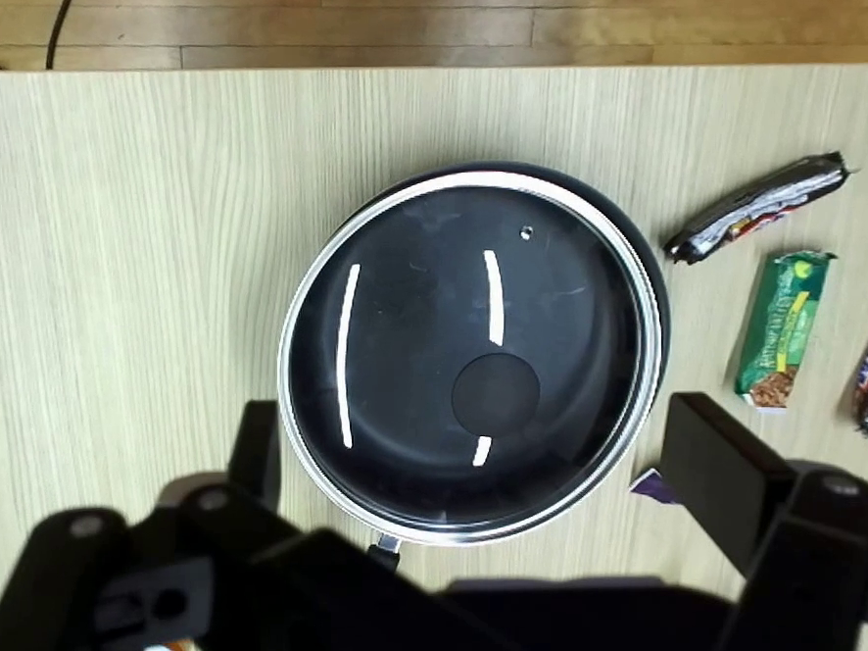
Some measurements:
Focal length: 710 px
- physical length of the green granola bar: 12.7 cm
